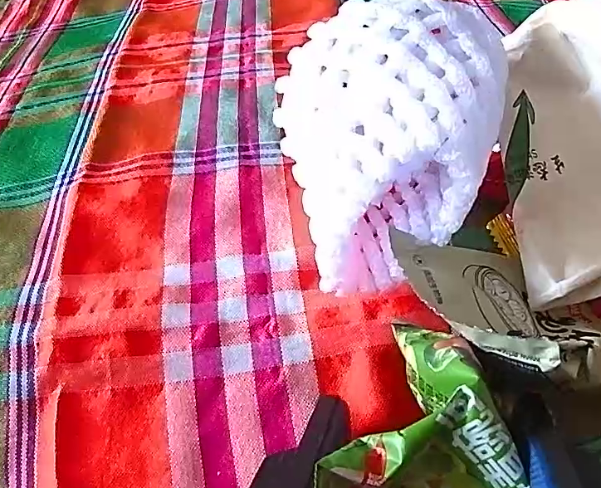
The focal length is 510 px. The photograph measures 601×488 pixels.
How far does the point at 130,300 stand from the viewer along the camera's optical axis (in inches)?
5.91

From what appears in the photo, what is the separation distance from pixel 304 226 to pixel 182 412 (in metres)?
0.07

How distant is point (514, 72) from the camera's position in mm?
141

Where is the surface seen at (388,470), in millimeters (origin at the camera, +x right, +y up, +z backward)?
(15, -42, -87)

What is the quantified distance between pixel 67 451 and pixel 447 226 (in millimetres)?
120

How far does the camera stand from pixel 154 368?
0.448 ft

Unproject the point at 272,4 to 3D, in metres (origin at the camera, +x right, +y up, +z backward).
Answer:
(-0.024, 0.143, -0.285)

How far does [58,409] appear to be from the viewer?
0.13 meters

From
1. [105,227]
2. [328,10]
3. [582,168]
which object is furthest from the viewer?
[328,10]

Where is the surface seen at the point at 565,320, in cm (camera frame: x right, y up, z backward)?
(7.3, -2.1, -12.7)

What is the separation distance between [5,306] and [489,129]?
157mm

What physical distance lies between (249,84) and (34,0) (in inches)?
8.98

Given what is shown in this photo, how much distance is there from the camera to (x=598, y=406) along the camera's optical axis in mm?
126

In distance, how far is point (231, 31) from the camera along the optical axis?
265 millimetres

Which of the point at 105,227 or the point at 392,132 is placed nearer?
the point at 392,132

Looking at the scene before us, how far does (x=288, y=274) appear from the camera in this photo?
15.7 centimetres

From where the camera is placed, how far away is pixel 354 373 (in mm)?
135

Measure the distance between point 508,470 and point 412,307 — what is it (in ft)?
0.22

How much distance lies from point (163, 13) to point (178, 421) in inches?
9.75

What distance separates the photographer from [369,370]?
0.14 metres

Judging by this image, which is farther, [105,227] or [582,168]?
[105,227]

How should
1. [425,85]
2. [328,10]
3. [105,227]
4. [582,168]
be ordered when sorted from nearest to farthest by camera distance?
[425,85] → [582,168] → [105,227] → [328,10]

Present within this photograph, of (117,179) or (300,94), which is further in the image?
(117,179)
